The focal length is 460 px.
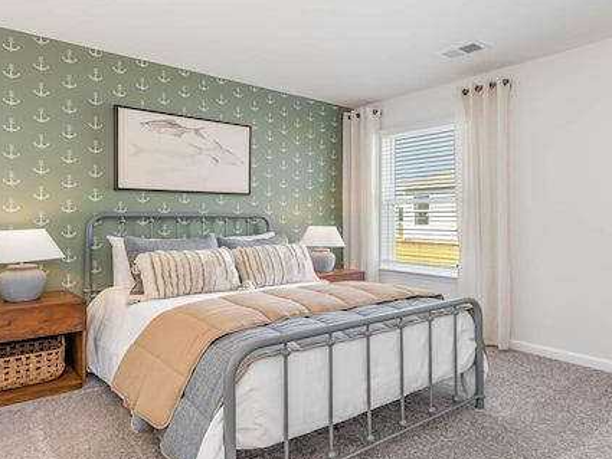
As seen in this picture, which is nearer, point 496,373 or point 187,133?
point 496,373

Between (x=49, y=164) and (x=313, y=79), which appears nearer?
(x=49, y=164)

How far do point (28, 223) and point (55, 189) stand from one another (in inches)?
11.7

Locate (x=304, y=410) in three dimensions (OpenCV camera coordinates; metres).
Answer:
(-0.01, 0.76, 1.91)

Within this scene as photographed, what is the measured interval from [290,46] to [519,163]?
6.76ft

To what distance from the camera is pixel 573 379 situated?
3074mm

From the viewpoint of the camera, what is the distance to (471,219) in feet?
12.9

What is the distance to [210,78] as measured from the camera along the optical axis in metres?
4.01

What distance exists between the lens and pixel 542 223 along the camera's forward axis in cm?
360

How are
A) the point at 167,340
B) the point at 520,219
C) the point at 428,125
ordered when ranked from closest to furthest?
the point at 167,340, the point at 520,219, the point at 428,125

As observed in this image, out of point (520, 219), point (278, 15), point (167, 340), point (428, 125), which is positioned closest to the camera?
point (167, 340)

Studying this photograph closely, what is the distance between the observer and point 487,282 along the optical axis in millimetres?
3827

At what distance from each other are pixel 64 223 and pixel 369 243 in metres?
2.83

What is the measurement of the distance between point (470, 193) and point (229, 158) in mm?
2134

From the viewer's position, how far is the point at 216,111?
404 centimetres

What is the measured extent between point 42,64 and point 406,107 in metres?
3.17

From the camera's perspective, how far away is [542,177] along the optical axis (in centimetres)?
359

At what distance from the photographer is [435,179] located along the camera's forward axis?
4401 millimetres

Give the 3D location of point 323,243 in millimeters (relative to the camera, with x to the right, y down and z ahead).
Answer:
(164, 135, 4291)

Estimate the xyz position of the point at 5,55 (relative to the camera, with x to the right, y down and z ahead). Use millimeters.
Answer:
(-2008, -1164, 3082)

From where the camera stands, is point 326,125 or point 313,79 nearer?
point 313,79

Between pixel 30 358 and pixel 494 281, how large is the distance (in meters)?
3.45

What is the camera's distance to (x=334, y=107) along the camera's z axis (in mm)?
5014
